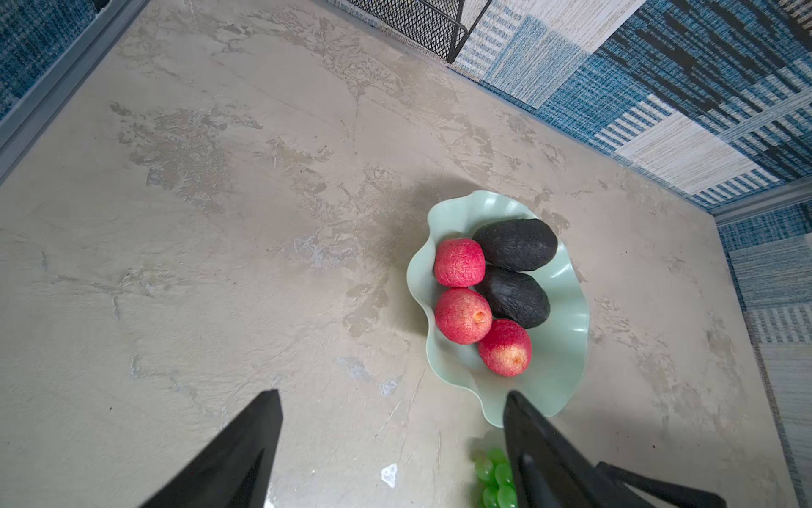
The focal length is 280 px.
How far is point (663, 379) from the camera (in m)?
0.44
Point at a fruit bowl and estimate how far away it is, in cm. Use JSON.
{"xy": [548, 382], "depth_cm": 31.4}
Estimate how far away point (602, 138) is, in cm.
59.1
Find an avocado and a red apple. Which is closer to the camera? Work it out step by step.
Avocado: at (517, 242), depth ≈ 32.0 cm
Red apple: at (463, 318), depth ≈ 29.0 cm
Compare the depths: 29.0 < 32.0
Closer to the camera: red apple
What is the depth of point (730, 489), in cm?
41.6
